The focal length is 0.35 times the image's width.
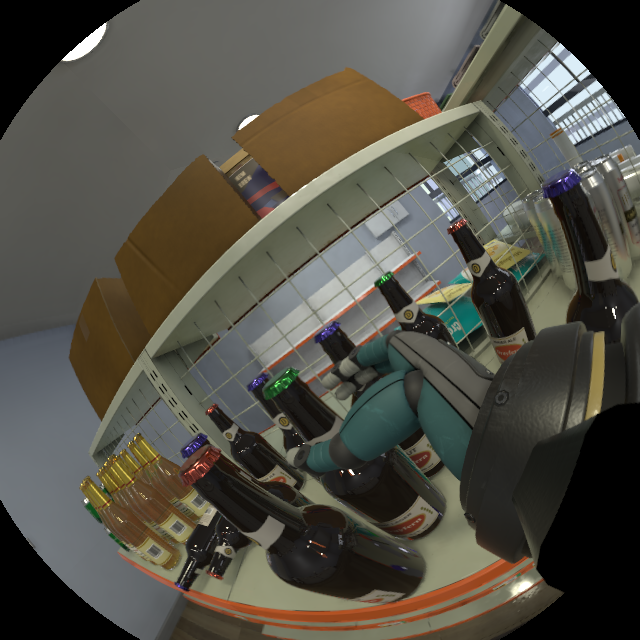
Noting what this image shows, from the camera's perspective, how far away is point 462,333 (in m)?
0.351

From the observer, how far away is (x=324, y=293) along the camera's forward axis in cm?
266.8

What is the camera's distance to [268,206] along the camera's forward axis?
37.5cm

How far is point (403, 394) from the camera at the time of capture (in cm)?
6.9

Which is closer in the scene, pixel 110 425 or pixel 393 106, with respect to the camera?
pixel 393 106

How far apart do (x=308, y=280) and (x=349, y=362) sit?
2614 millimetres

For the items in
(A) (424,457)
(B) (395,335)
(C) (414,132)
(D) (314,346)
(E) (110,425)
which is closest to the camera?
(B) (395,335)

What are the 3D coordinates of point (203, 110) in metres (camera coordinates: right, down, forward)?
(-0.810, -1.457, 0.882)

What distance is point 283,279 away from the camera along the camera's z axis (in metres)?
0.624

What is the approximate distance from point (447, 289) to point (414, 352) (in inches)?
19.56

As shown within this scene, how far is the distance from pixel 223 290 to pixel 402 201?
9.462 feet

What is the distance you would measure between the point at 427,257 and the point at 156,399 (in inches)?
118.18

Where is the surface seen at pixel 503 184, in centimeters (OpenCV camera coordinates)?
(300.8, -222.1, 223.6)

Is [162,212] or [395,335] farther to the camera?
[162,212]

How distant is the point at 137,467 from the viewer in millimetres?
368

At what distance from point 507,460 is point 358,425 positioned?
5.7 centimetres

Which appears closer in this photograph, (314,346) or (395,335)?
(395,335)

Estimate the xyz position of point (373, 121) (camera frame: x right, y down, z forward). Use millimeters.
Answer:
(91, -339, 262)

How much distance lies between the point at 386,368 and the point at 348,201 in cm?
34.1

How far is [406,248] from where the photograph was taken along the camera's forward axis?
2.481m

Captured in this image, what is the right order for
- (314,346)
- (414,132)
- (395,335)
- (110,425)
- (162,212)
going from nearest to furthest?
1. (395,335)
2. (414,132)
3. (162,212)
4. (110,425)
5. (314,346)

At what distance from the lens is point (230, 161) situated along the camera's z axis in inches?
14.44

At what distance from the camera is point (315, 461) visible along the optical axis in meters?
0.088
